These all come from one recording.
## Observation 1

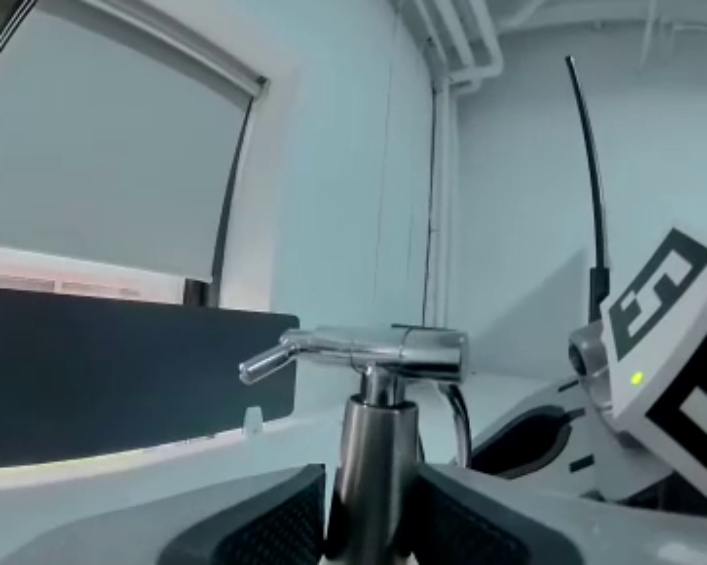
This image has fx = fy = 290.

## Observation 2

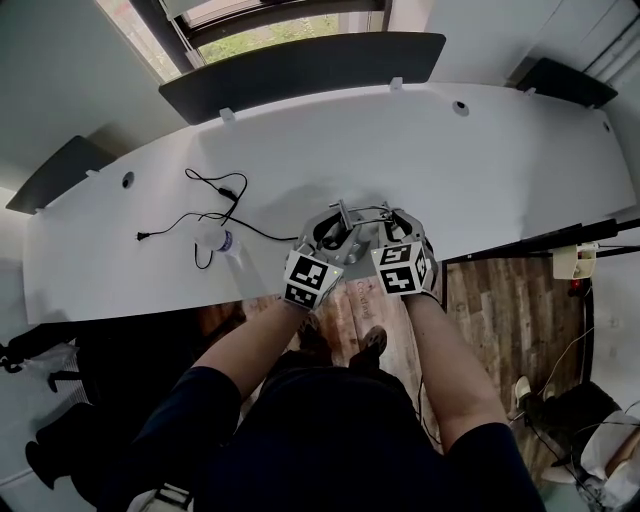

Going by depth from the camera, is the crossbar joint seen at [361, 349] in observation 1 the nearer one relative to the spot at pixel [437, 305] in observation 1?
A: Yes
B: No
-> A
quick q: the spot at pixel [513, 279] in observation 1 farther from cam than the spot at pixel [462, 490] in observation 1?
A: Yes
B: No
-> A
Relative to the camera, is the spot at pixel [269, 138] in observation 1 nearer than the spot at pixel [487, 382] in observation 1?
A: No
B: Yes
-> B
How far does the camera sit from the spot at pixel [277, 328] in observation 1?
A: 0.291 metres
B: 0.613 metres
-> B
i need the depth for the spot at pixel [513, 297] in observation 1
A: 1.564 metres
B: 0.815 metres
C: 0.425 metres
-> A
